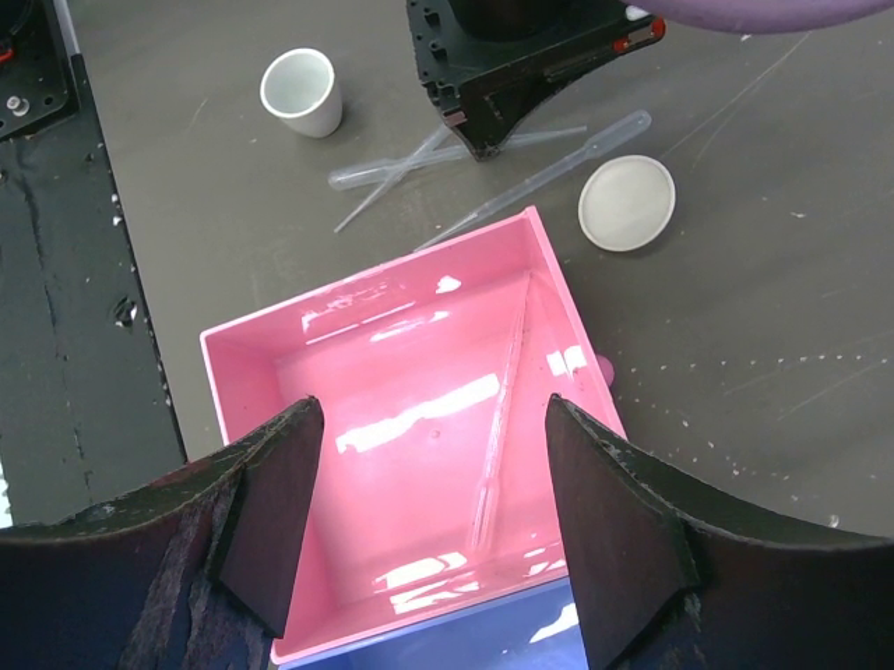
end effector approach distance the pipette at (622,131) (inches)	8.6
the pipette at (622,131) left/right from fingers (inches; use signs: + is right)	4.2
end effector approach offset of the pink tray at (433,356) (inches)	4.3
